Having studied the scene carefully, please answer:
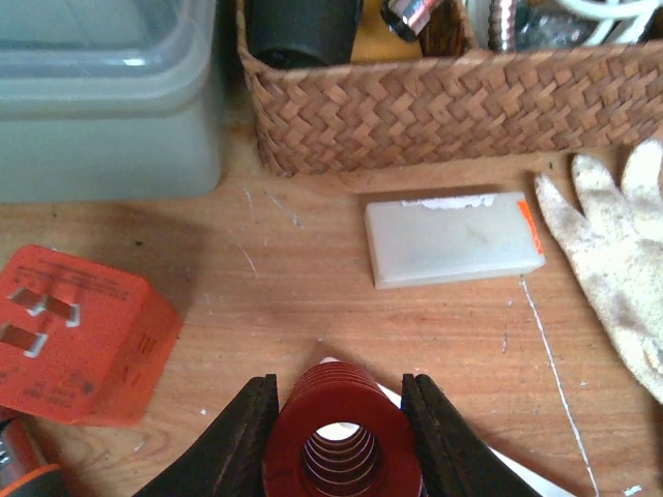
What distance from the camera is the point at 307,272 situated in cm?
23.5

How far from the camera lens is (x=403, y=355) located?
221 millimetres

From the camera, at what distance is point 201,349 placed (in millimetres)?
215

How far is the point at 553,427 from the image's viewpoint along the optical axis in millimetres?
212

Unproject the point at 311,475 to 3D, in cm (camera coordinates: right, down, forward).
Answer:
(-0.6, 5.0, 9.0)

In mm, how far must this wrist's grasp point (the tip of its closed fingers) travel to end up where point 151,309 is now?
114

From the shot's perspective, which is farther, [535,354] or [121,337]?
[535,354]

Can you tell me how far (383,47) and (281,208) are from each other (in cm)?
10.7

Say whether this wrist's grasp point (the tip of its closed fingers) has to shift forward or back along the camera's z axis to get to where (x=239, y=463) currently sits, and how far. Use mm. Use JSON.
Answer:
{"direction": "back", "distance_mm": 35}

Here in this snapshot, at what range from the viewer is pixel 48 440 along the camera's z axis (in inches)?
7.64

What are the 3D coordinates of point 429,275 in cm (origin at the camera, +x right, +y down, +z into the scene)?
(5.0, 1.2, 22.2)

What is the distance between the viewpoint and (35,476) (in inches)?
6.66

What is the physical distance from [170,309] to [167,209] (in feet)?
0.24

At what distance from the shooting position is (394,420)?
8.4 cm

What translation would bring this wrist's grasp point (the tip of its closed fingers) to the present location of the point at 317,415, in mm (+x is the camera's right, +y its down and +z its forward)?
(-5, 0, -13)

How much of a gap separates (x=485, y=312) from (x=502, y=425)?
61 millimetres

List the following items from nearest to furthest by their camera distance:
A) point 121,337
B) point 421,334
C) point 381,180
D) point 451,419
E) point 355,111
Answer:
point 451,419, point 121,337, point 355,111, point 421,334, point 381,180

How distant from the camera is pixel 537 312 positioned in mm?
235

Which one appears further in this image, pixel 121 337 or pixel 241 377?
pixel 241 377

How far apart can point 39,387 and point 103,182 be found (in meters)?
0.11

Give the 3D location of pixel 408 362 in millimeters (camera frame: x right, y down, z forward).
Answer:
(38, 60, 220)

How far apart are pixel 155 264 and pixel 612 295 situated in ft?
0.87

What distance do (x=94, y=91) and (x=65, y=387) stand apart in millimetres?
108

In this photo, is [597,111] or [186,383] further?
[597,111]

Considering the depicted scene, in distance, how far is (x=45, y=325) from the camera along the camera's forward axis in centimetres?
15.6

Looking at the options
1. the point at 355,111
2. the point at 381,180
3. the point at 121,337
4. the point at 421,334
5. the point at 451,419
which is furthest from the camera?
the point at 381,180

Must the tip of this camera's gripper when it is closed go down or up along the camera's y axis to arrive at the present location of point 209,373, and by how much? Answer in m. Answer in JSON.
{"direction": "down", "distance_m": 0.029}
